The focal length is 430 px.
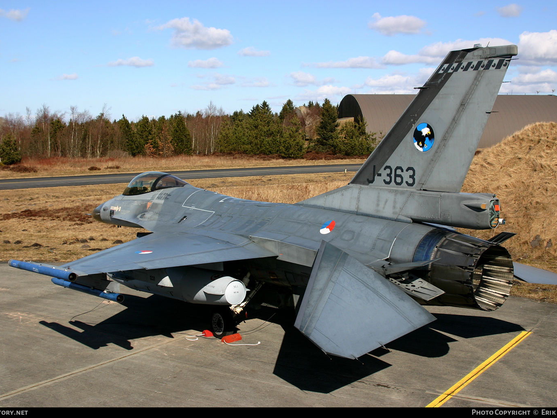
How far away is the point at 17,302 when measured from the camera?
11.2 m

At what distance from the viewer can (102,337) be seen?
357 inches

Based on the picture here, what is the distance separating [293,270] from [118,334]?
409 cm

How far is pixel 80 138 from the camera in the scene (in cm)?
6429

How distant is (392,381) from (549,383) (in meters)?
2.57

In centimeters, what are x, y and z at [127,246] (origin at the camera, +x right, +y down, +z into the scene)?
(-332, 83, 936)

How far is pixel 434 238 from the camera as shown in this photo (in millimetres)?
7528

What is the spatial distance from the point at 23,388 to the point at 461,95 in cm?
898

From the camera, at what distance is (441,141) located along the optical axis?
7.96m

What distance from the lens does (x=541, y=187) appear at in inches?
738

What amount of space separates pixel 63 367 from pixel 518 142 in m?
22.2

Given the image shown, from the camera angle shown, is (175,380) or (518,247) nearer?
(175,380)

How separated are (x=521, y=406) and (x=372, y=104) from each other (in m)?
63.6

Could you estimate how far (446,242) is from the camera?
291 inches

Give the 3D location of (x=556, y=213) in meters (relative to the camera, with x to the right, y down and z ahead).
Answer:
(11.36, 0.17, 17.41)

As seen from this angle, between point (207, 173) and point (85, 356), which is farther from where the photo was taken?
point (207, 173)

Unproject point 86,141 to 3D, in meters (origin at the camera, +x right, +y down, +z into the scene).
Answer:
(-29.50, -10.40, 65.10)

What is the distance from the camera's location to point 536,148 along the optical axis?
20504mm

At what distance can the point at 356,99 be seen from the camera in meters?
66.8

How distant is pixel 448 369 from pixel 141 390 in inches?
207

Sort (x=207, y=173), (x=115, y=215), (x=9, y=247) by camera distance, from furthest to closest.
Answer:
(x=207, y=173)
(x=9, y=247)
(x=115, y=215)

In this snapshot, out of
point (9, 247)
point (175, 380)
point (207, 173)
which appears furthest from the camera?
point (207, 173)

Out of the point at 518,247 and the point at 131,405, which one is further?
the point at 518,247
